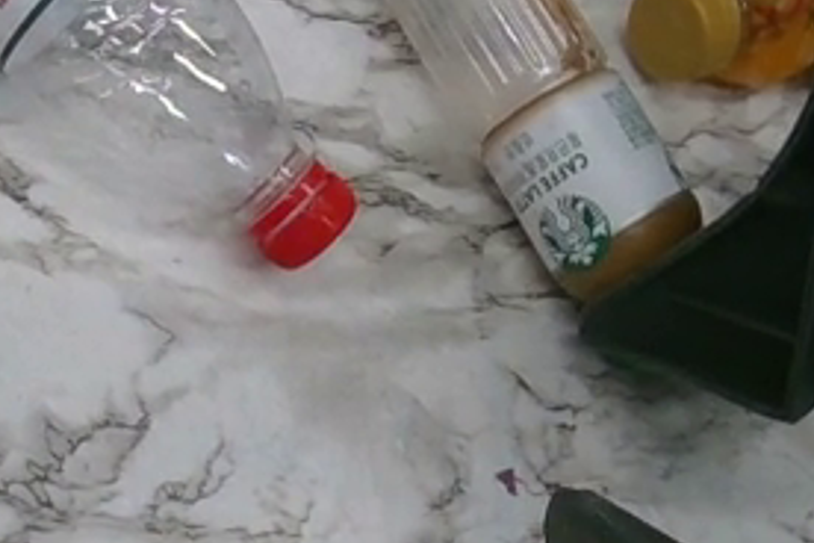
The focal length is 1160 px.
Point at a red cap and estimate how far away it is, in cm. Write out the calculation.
Position in the image: (305, 222)
Opposite edges: (267, 258), (344, 181)
Apparent size = √((344 − 267)² + (258 − 181)²) = 109 px
Real size ≈ 3.2 cm
Distance from the camera = focal length × real size / apparent size = 1160 × 3.2 / 109 = 34.1 cm
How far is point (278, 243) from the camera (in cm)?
34.2
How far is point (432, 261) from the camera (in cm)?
39.1
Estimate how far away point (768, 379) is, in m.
0.33
